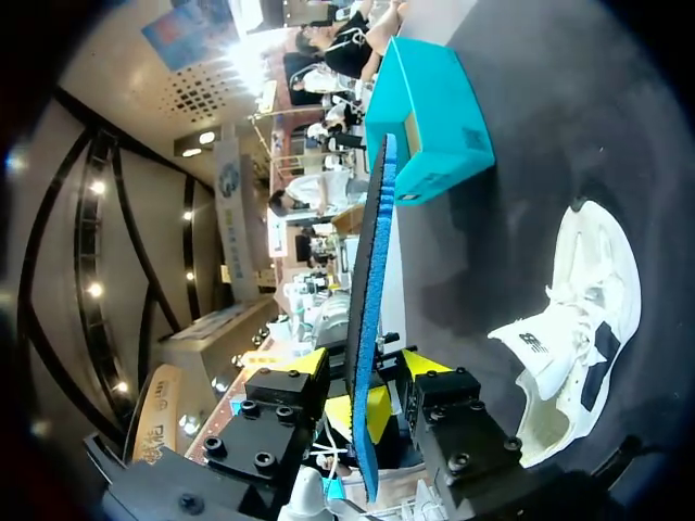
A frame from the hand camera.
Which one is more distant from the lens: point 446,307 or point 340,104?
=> point 340,104
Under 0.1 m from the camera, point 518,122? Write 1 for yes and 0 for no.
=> 0
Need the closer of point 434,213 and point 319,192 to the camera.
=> point 434,213
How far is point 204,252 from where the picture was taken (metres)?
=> 6.6
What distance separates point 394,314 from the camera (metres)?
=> 1.4
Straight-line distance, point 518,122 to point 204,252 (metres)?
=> 8.5
